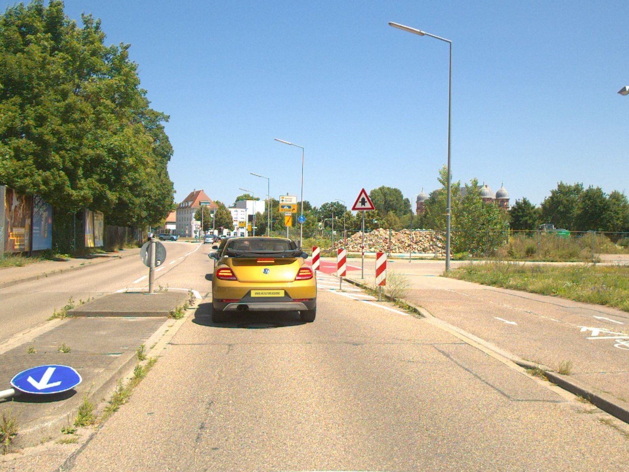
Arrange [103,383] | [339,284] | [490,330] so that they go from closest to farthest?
[103,383], [490,330], [339,284]

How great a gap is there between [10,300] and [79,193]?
53.5 ft

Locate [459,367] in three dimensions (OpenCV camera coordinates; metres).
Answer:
(1.70, 1.46, 7.54)

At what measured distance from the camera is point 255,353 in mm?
8242

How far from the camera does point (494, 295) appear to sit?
51.3 ft

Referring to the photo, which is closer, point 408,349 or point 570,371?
point 570,371

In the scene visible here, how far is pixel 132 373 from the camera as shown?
7050mm

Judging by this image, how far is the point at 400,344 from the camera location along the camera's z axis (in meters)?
9.05

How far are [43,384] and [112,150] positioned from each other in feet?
99.4

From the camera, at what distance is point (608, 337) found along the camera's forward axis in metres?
9.10

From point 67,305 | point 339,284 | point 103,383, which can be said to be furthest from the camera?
point 339,284

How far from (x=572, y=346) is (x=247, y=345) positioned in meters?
4.39

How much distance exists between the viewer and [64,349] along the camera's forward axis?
331 inches

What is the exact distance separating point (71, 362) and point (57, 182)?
23.2 meters

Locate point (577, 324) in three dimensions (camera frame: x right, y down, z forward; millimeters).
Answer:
(4265, 1365, 10459)

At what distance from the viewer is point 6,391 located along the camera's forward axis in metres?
5.75

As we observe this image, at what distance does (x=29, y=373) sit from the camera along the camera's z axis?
224 inches

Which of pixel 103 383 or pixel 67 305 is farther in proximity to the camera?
pixel 67 305

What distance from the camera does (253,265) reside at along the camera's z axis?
10214 mm

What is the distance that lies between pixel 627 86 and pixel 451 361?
892 inches

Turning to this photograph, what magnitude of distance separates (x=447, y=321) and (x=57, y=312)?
24.4 ft

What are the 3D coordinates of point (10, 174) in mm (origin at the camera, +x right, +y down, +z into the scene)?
(-10181, -1949, 21435)

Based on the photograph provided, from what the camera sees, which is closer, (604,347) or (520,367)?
(520,367)
